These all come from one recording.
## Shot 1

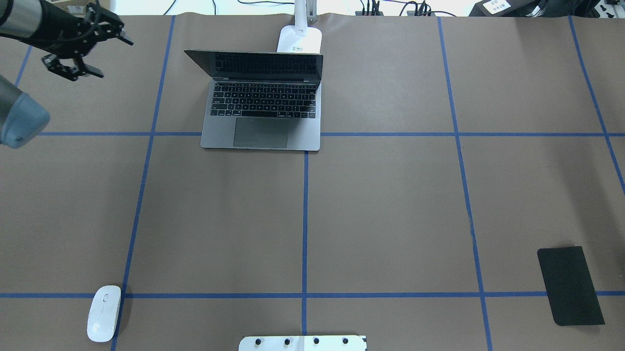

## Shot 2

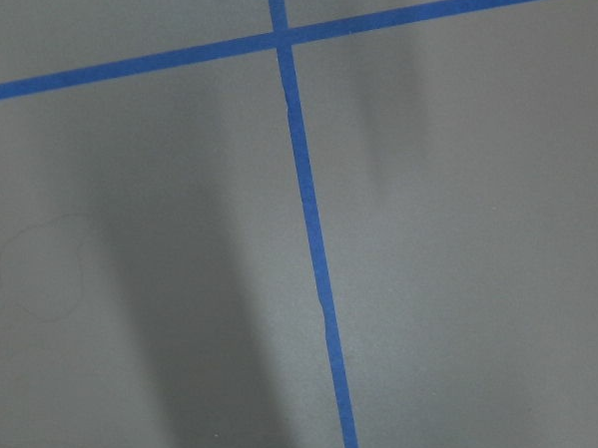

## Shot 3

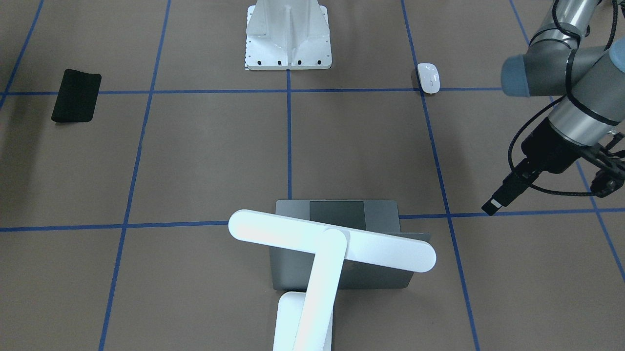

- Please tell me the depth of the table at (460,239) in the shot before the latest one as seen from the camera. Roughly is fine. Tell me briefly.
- 32 cm or so.
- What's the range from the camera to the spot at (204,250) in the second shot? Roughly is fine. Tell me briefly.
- The spot at (204,250) in the second shot sits about 33 cm away.
